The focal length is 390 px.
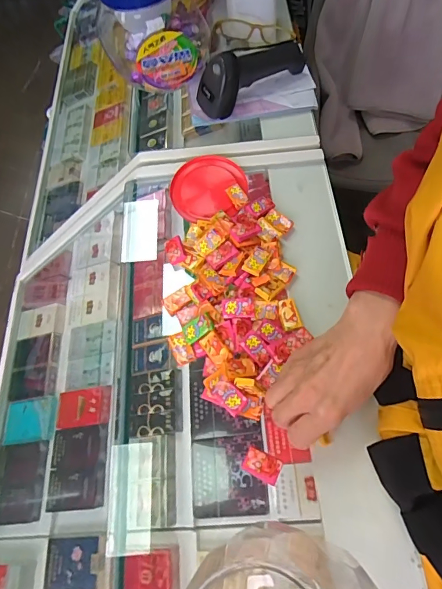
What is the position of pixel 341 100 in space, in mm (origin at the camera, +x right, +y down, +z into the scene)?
(335, -538, 989)

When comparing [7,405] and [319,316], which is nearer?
[319,316]

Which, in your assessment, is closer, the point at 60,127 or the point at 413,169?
the point at 413,169

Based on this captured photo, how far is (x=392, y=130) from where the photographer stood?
1.024 m

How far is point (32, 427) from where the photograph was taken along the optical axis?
0.712m

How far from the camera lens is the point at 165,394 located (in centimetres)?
62.5

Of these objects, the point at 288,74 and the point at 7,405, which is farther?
the point at 7,405

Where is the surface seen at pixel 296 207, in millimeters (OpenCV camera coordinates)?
(100, -116, 492)

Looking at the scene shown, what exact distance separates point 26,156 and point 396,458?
5.631 feet

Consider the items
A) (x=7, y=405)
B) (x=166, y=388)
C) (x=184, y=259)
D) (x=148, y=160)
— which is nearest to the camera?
(x=184, y=259)

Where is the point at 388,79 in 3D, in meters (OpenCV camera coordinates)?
(0.453, -0.581, 0.952)

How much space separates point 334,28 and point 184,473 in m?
1.048

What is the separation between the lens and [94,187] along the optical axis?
0.829 meters

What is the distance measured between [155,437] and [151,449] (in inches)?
0.62

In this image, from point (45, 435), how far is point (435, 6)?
1.221 metres

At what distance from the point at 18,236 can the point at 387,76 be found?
52.46 inches

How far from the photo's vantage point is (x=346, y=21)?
0.903 m

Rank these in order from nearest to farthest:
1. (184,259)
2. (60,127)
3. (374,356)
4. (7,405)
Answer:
(374,356) → (184,259) → (7,405) → (60,127)

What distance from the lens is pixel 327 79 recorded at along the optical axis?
965mm

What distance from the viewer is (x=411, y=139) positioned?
1023mm

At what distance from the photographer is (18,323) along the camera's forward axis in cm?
78.8

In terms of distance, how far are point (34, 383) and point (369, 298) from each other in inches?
24.41

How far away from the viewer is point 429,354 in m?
0.224
